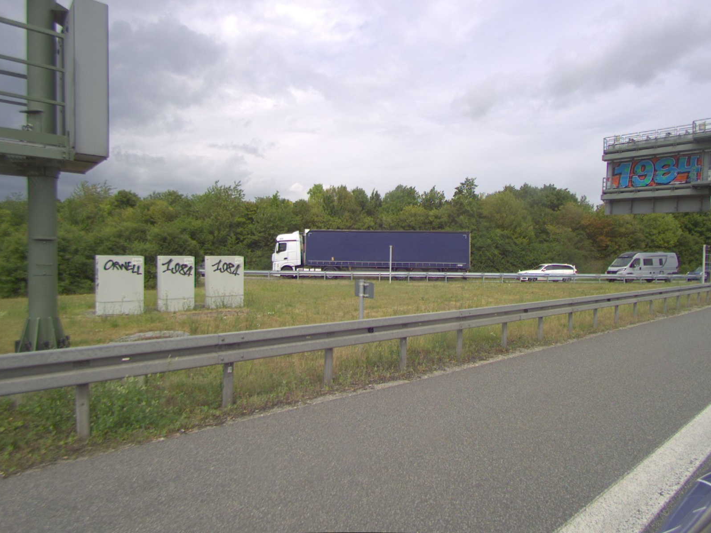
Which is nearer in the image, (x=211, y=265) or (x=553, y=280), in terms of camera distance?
(x=211, y=265)

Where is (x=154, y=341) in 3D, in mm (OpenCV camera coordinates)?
(-3772, 1361, 8307)

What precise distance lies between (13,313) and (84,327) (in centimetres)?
535

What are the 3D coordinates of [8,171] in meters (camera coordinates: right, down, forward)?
(-4.24, -1.12, 5.40)

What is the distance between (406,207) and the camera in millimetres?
49722

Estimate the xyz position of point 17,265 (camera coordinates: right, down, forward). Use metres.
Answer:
(-15.18, -0.03, 19.86)

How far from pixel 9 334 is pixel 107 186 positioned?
6760cm

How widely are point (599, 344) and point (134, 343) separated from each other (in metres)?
8.57

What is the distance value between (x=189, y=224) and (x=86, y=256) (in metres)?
25.3

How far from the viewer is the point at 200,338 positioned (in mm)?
8612

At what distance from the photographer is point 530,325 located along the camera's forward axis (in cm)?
998

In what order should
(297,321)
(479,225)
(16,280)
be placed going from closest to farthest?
(297,321) → (16,280) → (479,225)

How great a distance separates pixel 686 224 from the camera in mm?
53029

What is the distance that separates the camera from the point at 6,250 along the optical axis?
20934 millimetres

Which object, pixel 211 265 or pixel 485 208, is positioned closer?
pixel 211 265

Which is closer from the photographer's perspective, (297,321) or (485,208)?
(297,321)

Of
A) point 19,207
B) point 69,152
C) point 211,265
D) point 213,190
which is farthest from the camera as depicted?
point 19,207

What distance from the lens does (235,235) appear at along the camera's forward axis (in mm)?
47828

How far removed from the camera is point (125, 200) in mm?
63236

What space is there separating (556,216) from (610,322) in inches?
1681

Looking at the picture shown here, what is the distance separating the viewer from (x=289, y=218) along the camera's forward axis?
148ft

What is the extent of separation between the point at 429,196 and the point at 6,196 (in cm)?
7046

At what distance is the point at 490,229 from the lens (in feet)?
146
